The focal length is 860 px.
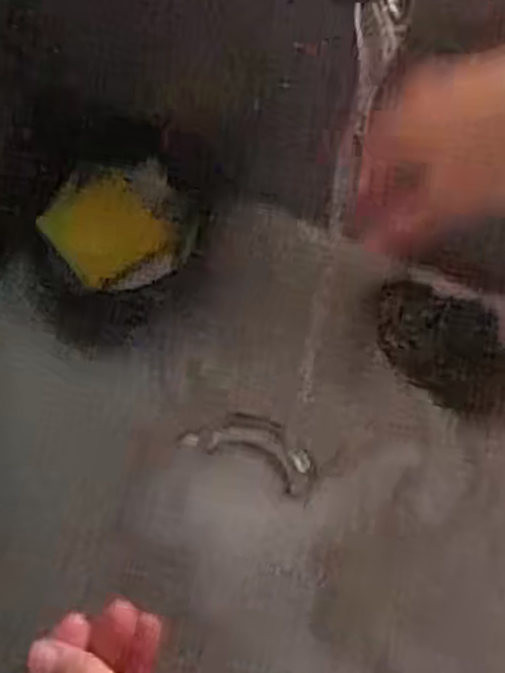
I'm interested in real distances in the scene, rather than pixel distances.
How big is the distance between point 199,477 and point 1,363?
0.540 ft

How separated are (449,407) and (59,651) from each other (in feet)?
1.304

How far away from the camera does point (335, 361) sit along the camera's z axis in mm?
653

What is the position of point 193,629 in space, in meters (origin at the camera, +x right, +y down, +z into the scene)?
(-0.039, 0.193, 0.576)

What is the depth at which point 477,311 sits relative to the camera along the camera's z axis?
63.3 centimetres

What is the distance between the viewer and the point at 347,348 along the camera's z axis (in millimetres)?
653

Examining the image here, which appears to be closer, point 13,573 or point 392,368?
point 13,573

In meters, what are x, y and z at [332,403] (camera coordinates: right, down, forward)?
(0.059, 0.049, 0.649)

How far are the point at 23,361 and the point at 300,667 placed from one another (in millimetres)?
278

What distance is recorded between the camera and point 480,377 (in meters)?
0.631

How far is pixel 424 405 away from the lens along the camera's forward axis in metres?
0.638

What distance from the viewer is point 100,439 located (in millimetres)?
626

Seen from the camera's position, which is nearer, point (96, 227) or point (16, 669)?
point (16, 669)

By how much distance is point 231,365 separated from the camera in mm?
655

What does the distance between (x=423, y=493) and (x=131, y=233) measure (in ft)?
0.919

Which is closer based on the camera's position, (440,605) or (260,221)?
(440,605)

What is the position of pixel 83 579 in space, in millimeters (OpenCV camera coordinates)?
(-114, 163, 581)

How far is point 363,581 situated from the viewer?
599mm

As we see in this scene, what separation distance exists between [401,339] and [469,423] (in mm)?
76

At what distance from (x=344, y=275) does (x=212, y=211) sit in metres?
0.110

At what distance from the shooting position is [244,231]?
2.137 feet
